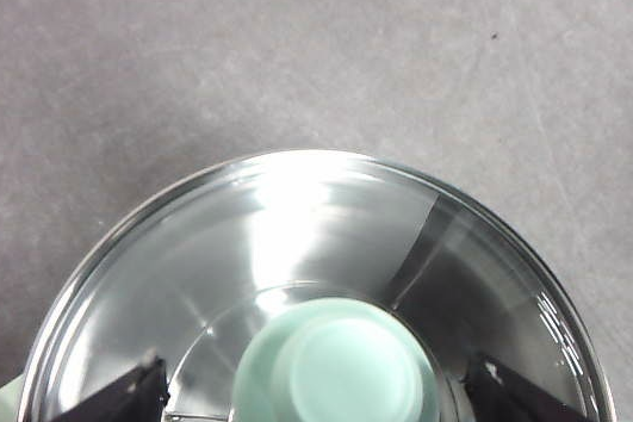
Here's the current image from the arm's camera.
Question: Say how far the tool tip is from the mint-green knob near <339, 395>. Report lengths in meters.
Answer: 0.015 meters

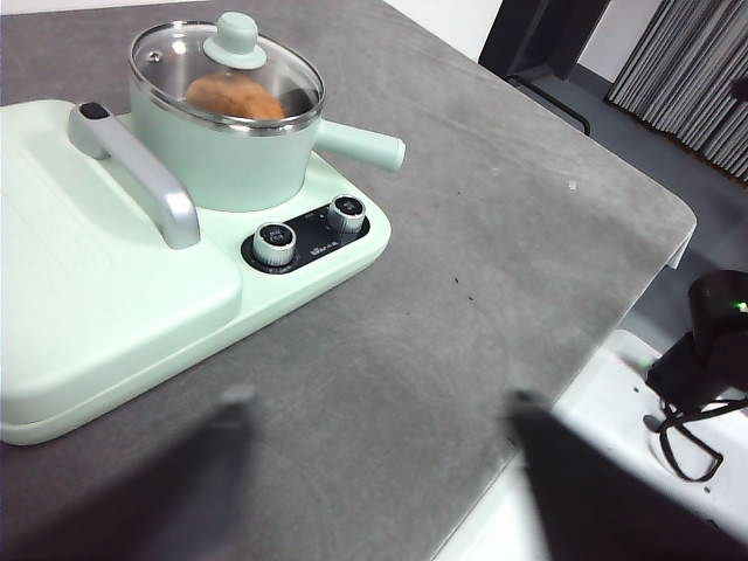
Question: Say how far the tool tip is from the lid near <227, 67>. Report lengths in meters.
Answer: 0.381 meters

